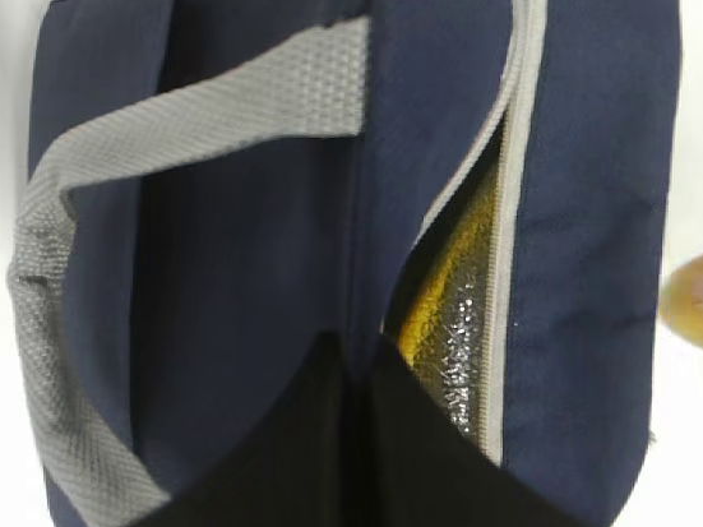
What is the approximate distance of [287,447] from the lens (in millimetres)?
80

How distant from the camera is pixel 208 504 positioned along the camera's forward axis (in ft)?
0.22

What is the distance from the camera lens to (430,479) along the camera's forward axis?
7.4 centimetres

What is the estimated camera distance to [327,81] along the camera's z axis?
0.348 feet

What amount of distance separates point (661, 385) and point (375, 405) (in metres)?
0.42

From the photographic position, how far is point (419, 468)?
7.6 centimetres

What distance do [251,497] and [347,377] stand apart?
3.9cm

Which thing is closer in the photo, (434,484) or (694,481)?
(434,484)

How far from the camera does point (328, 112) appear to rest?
108 mm

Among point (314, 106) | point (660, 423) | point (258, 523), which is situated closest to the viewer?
point (258, 523)

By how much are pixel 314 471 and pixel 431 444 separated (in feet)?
0.06

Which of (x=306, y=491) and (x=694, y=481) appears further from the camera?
(x=694, y=481)

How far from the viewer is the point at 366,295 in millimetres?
116

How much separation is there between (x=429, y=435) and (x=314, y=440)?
0.050 feet

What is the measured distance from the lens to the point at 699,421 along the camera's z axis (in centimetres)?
46.6

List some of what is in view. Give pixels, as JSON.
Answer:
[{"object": "navy fabric", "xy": [257, 268]}]

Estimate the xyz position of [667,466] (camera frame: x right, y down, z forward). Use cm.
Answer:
(22.5, 14.4, 46.2)

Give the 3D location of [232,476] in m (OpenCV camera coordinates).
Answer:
(-0.013, 0.024, 0.073)
